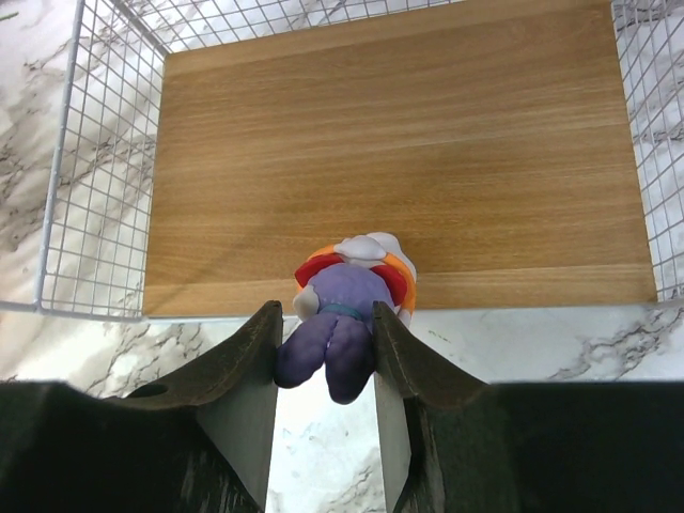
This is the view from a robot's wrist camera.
### Checking: how far is pixel (279, 27) from my camera right now?
About 29.2 centimeters.

### I want to know how far pixel (503, 346) is from pixel (579, 485).
About 21.2 centimeters.

### What distance is pixel (137, 234) from the camera at?
About 29.6 centimeters.

### I need the actual distance from pixel (279, 27) to pixel (407, 117), not the on-screen one.
About 12.1 centimeters.

